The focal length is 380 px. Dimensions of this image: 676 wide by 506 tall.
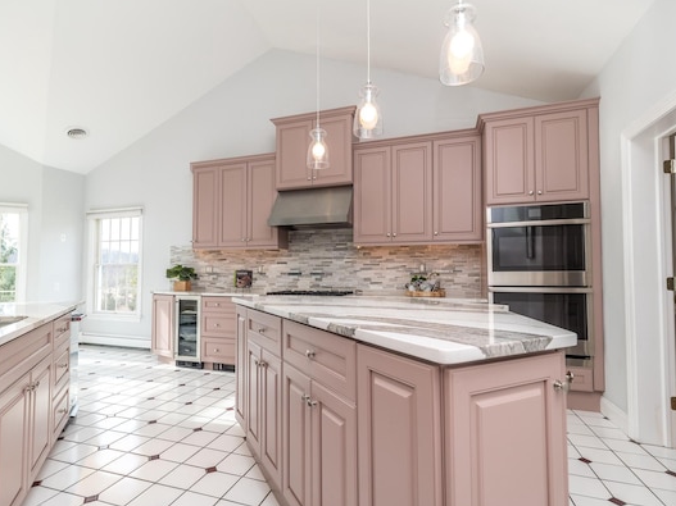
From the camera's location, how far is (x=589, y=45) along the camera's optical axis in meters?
2.81

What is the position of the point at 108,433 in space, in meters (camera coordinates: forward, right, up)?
(2.45, -1.57, -1.24)

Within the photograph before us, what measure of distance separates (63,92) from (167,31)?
1444 mm

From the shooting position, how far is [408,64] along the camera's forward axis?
4.03 m

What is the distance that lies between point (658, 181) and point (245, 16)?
408 cm

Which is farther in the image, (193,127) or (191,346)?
(193,127)

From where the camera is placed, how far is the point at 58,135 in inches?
183

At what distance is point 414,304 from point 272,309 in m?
0.77

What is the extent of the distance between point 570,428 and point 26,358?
3306 millimetres

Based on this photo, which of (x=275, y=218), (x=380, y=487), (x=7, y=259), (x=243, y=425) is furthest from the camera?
(x=7, y=259)

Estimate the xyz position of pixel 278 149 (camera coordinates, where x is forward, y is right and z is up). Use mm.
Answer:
(4172, -665, 1153)

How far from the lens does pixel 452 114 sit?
4.12 m

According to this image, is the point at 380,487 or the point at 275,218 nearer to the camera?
the point at 380,487

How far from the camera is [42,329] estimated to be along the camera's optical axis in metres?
1.84

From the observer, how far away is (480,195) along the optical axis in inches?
141

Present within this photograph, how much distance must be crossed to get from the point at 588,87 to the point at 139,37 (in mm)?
4265

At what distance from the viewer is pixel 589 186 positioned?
119 inches

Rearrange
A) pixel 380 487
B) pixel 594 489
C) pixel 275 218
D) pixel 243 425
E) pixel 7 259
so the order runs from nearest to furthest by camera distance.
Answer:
1. pixel 380 487
2. pixel 594 489
3. pixel 243 425
4. pixel 275 218
5. pixel 7 259

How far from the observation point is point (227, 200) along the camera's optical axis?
4.50m

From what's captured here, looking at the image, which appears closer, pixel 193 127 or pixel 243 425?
pixel 243 425

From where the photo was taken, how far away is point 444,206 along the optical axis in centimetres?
368

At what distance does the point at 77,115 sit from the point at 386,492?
539 centimetres

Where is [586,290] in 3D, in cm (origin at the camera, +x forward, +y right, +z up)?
(296, 187, -28)
